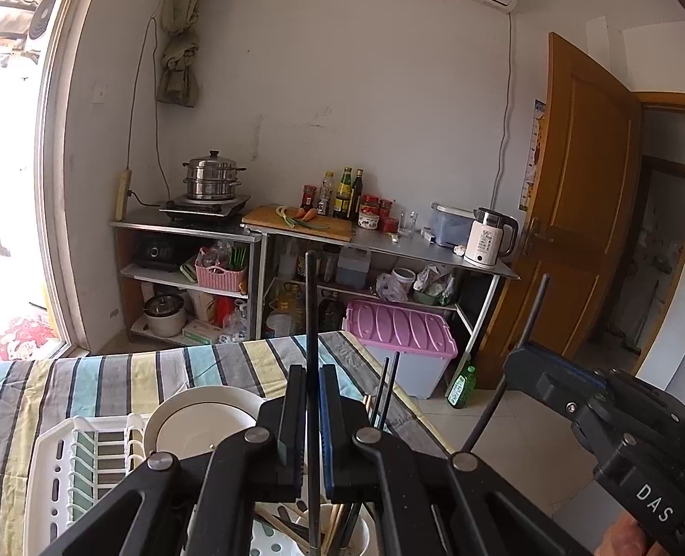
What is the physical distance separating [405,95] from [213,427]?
161.0 cm

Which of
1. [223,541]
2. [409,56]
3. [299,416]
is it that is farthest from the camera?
[409,56]

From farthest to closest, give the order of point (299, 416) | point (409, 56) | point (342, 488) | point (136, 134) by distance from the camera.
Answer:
point (409, 56), point (136, 134), point (299, 416), point (342, 488)

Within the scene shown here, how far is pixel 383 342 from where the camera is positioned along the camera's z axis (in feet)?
4.306

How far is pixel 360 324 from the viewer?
1413mm

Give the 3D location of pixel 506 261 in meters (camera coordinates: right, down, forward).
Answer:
(0.778, -0.085, 1.329)

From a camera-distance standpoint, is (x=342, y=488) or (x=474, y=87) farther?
(x=474, y=87)

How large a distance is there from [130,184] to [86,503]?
141.9 centimetres

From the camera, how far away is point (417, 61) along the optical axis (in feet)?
4.261

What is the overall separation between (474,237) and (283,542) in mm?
1256

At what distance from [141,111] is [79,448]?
1.462m

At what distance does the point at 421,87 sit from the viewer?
1354 mm

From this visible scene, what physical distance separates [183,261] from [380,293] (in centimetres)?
97.9

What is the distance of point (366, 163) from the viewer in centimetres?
150.7

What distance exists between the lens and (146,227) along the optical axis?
111.7 centimetres

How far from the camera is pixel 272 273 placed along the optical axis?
147.3 cm

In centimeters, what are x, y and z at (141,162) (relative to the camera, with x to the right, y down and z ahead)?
(-96.2, -58.2, 121.8)

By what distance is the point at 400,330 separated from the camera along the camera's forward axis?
1.434 meters

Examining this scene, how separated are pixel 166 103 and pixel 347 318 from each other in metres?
1.499

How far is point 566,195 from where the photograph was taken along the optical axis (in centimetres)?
116.8

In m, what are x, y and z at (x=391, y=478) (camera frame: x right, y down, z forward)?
(0.013, 0.047, 0.062)

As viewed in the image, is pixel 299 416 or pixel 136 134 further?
pixel 136 134

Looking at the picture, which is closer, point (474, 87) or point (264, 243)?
point (264, 243)
